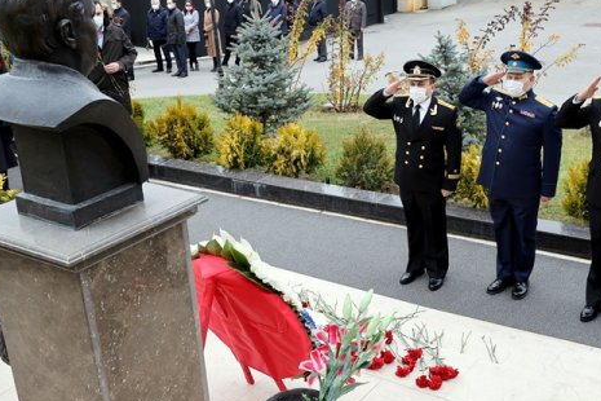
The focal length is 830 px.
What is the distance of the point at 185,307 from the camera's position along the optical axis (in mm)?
3892

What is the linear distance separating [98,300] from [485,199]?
4.63 metres

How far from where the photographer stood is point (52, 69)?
3434 millimetres

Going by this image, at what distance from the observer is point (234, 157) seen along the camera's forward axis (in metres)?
9.13

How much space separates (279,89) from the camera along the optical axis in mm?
10191

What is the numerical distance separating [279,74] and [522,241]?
492cm

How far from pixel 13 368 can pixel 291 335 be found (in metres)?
1.43

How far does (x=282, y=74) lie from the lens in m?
10.2

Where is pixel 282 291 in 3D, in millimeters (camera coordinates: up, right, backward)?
(-498, -95, -4549)

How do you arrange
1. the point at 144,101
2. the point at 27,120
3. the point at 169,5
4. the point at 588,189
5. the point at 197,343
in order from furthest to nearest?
the point at 169,5, the point at 144,101, the point at 588,189, the point at 197,343, the point at 27,120

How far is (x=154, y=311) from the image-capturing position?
3.73 m

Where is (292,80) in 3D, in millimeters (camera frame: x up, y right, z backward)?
(1535, -89, -10679)

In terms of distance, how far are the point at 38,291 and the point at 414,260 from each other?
140 inches

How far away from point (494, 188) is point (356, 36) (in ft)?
37.7

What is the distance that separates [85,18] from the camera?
11.3 ft

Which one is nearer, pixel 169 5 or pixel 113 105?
pixel 113 105

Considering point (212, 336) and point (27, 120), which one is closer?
point (27, 120)

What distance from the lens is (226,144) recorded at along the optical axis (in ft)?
29.9

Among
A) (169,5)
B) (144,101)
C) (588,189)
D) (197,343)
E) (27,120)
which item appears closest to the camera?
(27,120)

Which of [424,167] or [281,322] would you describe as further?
[424,167]

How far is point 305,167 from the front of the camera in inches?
353

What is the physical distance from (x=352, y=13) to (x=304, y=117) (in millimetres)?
5069

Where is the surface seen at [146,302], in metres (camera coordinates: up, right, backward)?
(-0.44, -0.66, -3.68)
